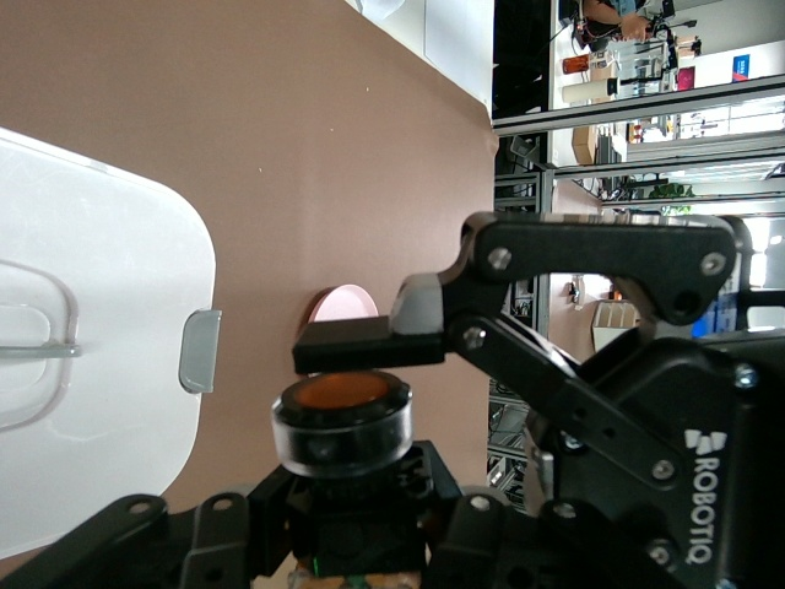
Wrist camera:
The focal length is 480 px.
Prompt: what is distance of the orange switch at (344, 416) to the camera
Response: 11.2 cm.

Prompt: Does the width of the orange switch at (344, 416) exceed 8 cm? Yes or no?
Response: No

